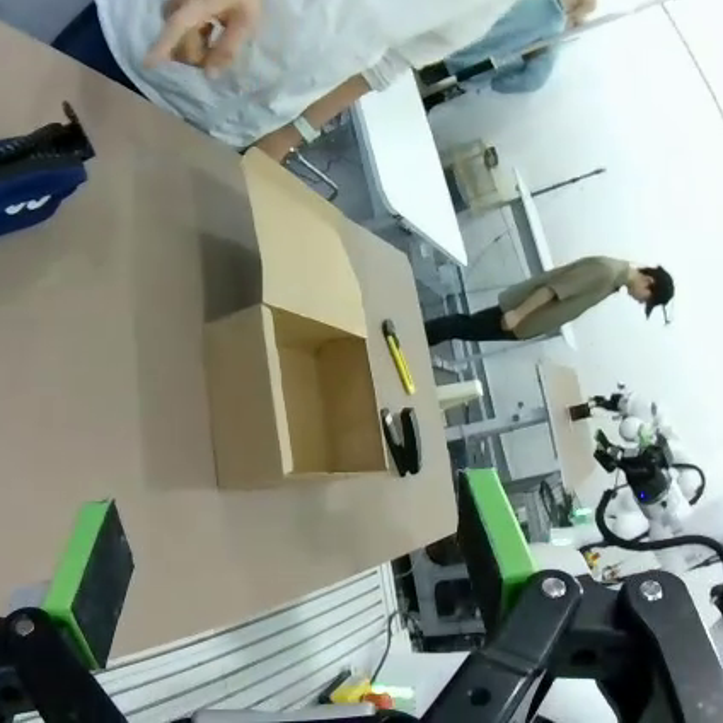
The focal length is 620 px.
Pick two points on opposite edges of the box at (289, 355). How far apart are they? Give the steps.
True span ≈ 40.6 cm
Endpoints: (266, 157), (304, 479)
Span in the image = √((304 − 266)² + (479 − 157)²) = 324 px
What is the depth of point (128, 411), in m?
0.56
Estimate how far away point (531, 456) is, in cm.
365.9
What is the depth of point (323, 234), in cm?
82.5
